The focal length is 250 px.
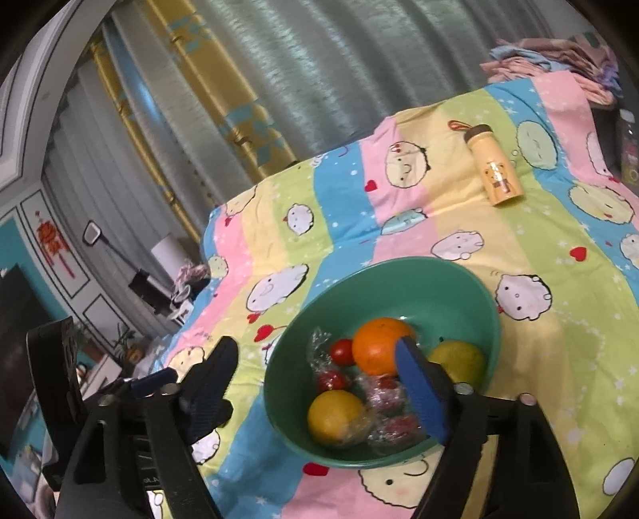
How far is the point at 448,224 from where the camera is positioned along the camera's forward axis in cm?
37.7

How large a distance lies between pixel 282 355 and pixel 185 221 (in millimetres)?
1224

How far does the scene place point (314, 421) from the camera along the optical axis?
18.0 cm

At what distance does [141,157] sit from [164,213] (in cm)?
37.4

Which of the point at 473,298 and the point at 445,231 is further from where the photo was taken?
the point at 445,231

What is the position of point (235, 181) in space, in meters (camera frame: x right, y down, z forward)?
(-0.387, -0.430, 1.056)

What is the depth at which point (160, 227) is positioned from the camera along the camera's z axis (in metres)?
1.264

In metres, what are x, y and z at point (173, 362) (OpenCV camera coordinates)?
(-0.351, 0.217, 0.497)

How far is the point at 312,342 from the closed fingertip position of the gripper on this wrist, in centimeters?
14.6

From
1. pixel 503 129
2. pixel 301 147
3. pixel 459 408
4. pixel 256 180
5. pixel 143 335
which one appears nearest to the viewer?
pixel 459 408

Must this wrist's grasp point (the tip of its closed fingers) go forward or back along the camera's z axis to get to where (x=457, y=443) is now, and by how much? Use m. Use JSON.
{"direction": "back", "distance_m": 0.082}

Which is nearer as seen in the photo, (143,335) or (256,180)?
(256,180)

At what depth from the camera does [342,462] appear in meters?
0.111

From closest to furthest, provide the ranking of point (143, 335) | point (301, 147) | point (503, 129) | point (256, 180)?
point (503, 129) < point (301, 147) < point (256, 180) < point (143, 335)

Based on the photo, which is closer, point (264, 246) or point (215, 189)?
point (264, 246)

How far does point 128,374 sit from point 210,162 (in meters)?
2.048

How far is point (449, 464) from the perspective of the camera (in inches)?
1.59

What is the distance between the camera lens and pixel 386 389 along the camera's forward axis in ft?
0.614

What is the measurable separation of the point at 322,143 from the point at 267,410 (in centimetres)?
91.0

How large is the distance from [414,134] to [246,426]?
566 mm

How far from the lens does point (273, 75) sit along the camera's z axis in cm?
70.7

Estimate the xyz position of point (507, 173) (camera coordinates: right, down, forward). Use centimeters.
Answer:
(30.6, -16.0, 28.6)

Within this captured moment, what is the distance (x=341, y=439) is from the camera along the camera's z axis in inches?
6.37

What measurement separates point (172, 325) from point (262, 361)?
1803 millimetres

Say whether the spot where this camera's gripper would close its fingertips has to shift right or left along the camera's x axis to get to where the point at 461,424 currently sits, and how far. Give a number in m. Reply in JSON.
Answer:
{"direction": "right", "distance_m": 0.042}

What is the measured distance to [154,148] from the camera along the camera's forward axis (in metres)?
0.893

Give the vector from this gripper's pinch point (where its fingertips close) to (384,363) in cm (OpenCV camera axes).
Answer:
(5.9, 4.4, 7.4)
